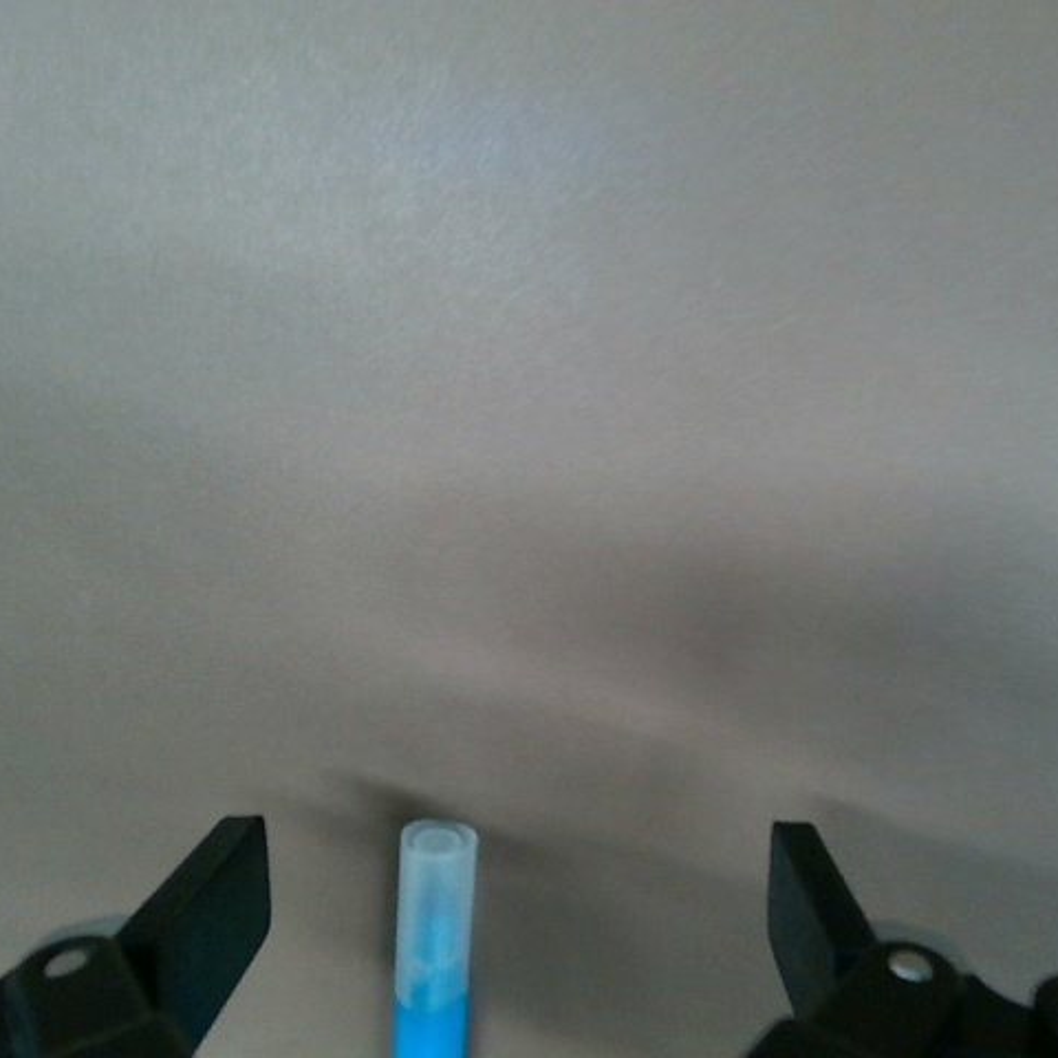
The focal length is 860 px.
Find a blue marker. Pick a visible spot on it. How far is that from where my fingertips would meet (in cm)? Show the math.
Where the fingertips would meet: at (528, 843), depth ≈ 16.4 cm
Blue marker: at (433, 937), depth ≈ 17.2 cm
Forward = object depth − fingertip depth = 17.2 − 16.4 = 0.8 cm
Right of the fingertips ≈ -2.0 cm
Down from the fingertips ≈ 2.3 cm
Total distance = √(forward² + right² + down²) = √(0.8² + (-2.0)² + 2.3²) = 3.2 cm
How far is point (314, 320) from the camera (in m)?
0.164
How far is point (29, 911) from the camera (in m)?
0.192
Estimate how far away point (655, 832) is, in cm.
17.2
